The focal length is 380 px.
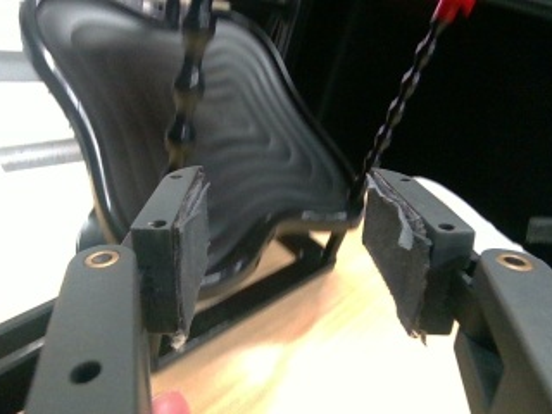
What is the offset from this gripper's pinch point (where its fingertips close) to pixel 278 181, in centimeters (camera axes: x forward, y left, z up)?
(24.8, -0.1, 1.9)

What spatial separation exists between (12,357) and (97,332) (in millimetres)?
20

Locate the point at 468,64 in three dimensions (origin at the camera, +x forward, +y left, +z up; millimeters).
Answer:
(1188, -601, 446)

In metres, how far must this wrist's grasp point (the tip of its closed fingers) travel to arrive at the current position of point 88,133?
0.213

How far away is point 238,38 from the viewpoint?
1.392 feet

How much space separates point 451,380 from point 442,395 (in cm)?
2.5

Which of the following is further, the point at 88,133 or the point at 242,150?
the point at 242,150

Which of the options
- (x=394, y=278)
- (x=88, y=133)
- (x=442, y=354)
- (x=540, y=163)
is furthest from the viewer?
(x=540, y=163)

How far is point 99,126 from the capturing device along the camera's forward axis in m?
0.272

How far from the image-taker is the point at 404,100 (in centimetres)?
35.5

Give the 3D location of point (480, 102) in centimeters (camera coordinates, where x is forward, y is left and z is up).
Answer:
(119.0, -63.9, 32.7)

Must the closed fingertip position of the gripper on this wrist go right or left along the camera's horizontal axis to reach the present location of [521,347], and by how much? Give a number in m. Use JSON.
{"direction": "right", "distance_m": 0.035}

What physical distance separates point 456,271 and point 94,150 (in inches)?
9.86

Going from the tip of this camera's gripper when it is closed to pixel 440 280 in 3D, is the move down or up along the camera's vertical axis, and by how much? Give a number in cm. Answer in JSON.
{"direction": "down", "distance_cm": 2.1}

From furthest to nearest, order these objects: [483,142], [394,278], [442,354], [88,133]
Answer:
[483,142], [442,354], [88,133], [394,278]

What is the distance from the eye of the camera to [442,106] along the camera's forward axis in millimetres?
1272

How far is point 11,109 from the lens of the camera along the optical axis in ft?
5.967

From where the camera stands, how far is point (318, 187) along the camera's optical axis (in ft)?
1.261

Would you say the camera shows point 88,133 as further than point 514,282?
Yes

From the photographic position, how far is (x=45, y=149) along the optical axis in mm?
1619

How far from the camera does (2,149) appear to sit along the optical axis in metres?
1.528

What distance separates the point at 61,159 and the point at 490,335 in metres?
1.820

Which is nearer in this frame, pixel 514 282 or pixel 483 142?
pixel 514 282

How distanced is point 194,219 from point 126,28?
31.5 centimetres

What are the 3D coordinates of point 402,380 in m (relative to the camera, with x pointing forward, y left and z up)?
(0.360, -0.121, -0.165)

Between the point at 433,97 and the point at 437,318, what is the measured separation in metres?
1.353

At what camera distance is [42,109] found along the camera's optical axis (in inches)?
75.45
